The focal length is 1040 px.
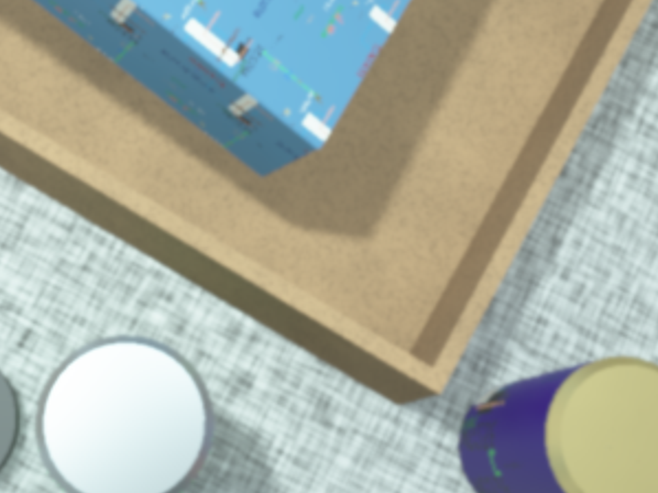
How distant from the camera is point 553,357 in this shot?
53.8cm

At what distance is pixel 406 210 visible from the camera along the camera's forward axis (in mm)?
538

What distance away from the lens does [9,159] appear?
47.6 cm

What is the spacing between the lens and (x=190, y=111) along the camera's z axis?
43.2 centimetres

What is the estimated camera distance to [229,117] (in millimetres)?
420

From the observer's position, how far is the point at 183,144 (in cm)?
52.4

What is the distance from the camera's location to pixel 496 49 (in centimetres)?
56.6

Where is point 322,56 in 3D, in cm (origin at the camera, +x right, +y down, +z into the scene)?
(-0.3, -7.5, 41.3)

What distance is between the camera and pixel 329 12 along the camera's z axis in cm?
41.8

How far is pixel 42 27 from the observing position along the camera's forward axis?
52.4cm
